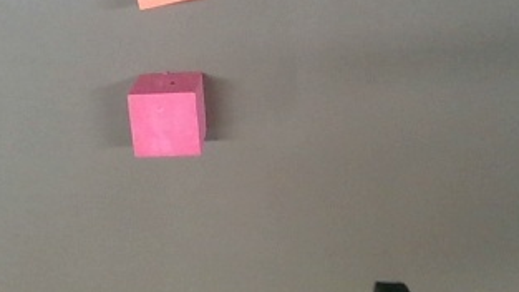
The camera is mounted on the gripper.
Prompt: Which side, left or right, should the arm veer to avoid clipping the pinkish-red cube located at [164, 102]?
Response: right

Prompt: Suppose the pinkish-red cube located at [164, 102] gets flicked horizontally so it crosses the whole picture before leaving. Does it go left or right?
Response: right

